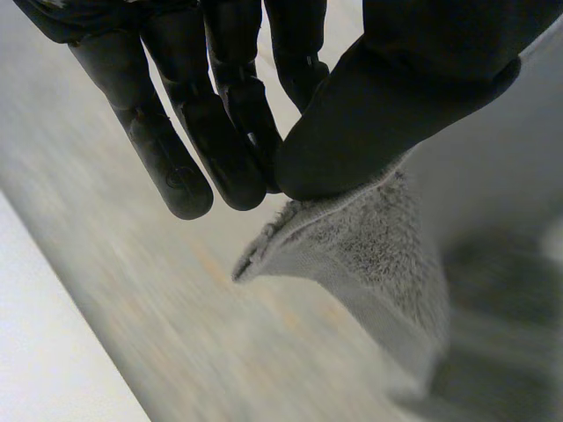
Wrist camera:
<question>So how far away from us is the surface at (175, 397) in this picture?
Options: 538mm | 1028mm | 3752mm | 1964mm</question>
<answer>538mm</answer>
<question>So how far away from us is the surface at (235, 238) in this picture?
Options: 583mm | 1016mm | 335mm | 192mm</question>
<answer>583mm</answer>
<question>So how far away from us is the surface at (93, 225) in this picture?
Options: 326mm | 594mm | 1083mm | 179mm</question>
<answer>594mm</answer>
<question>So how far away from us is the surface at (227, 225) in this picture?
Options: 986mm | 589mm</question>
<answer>589mm</answer>
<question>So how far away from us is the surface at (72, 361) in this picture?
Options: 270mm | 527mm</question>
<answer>527mm</answer>
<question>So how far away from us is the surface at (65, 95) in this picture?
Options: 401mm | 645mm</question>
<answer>645mm</answer>
